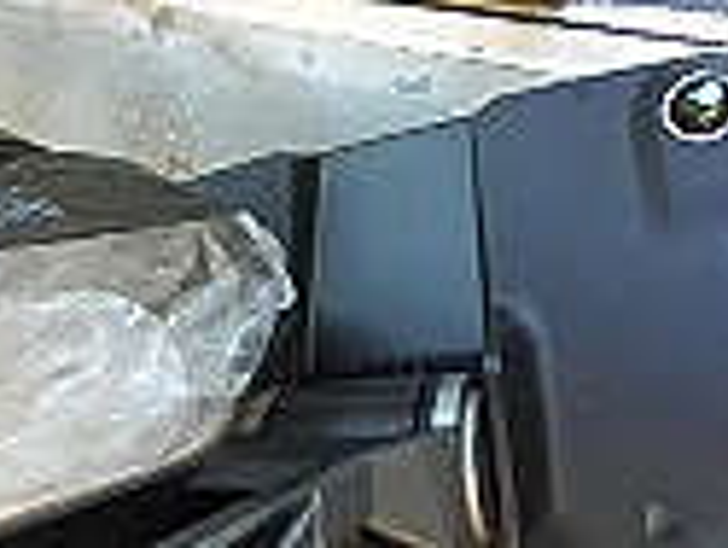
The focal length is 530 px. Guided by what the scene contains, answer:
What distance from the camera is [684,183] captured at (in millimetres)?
356

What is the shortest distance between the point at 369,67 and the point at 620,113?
488mm

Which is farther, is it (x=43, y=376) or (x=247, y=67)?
(x=247, y=67)

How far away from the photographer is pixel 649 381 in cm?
34.8

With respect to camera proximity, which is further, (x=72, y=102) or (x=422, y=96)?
(x=72, y=102)

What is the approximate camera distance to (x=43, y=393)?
268mm

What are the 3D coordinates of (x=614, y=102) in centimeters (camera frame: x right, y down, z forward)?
(19.0, -13.1, 38.4)

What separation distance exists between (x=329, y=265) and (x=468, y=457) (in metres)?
0.242

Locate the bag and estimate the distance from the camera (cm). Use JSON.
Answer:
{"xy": [78, 352], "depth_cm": 27.4}

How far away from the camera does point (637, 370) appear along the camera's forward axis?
1.153 feet

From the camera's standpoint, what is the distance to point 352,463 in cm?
26.0

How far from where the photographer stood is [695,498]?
32.9 centimetres

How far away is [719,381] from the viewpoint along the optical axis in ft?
1.086

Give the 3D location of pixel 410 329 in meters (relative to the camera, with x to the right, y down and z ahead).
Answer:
(0.042, 0.049, 0.462)

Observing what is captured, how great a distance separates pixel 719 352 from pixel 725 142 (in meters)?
0.147

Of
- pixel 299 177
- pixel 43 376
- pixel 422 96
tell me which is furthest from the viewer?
pixel 422 96

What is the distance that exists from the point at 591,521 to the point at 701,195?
24.0 cm

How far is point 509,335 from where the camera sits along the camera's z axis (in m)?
0.389
